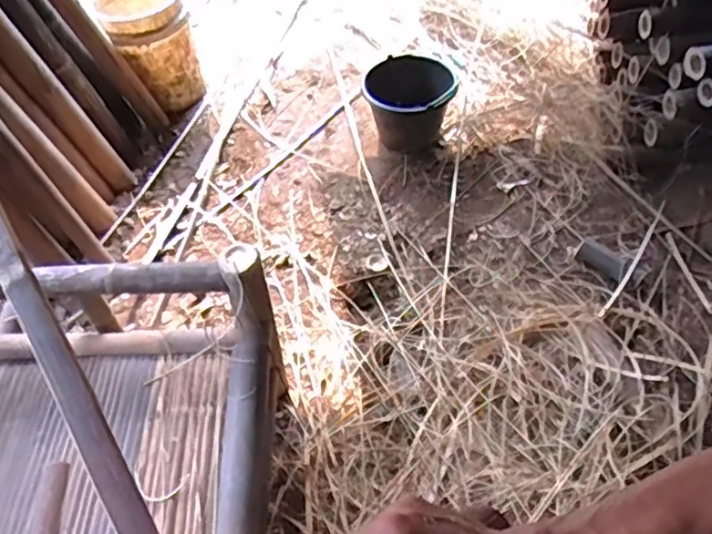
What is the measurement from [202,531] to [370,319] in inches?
27.74

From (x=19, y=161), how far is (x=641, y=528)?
1.485 m

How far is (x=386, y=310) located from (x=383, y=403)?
0.855 ft

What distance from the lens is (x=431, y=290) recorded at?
63.70 inches

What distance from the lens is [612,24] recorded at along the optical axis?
1.720 metres

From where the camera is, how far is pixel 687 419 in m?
1.383

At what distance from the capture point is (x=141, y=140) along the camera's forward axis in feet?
6.506

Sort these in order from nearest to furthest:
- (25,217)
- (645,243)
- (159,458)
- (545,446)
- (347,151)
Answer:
(159,458)
(545,446)
(25,217)
(645,243)
(347,151)

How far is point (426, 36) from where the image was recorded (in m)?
2.149

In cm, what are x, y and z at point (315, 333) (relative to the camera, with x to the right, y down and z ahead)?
(-9.9, 16.3, 155.7)

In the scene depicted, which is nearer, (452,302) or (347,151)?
(452,302)

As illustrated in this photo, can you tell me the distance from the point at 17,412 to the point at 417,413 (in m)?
0.794

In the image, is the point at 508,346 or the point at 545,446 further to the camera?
the point at 508,346

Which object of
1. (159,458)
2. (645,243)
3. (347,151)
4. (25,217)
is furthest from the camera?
(347,151)

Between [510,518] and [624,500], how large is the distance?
1.027 m

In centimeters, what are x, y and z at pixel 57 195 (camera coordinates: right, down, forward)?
(-71.7, -17.2, 151.7)

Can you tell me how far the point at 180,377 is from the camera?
116.7 cm

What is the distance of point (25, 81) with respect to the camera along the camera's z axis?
1.508 meters

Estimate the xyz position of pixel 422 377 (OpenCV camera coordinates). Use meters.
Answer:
(0.154, 0.257, 1.462)

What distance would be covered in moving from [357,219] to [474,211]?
0.331 metres

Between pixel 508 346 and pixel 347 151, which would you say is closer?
pixel 508 346

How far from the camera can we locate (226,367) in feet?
3.860

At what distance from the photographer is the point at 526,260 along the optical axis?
5.557 ft
